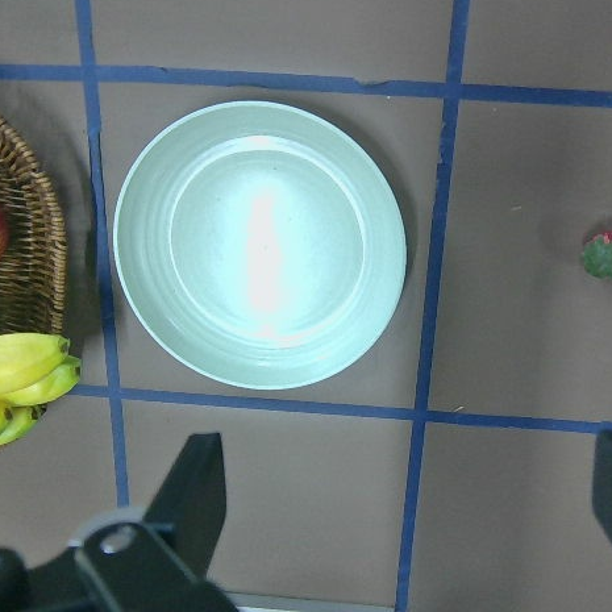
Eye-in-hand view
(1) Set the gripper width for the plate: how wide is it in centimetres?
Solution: About 19.4 cm.
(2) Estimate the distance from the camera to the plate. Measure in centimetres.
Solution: About 42.5 cm.
